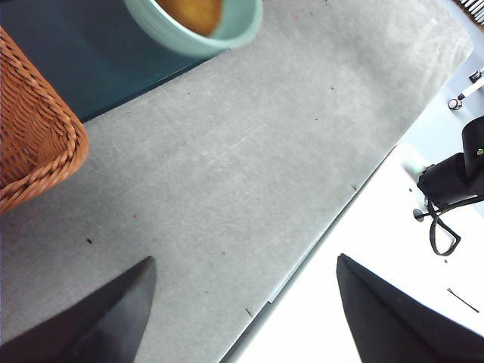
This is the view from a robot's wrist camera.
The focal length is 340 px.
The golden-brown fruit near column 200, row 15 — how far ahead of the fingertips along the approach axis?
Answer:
Around 327 mm to go.
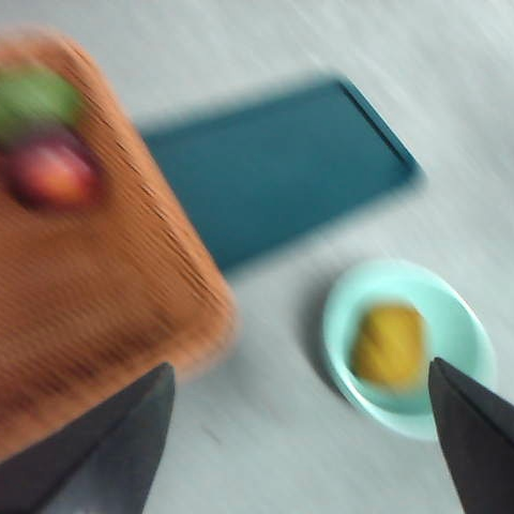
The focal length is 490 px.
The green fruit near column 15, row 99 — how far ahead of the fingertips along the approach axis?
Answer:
Around 254 mm to go.
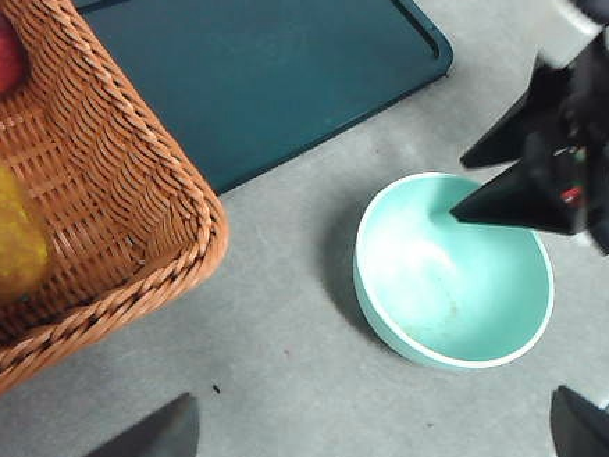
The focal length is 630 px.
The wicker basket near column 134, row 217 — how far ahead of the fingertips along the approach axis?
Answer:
Around 220 mm to go.
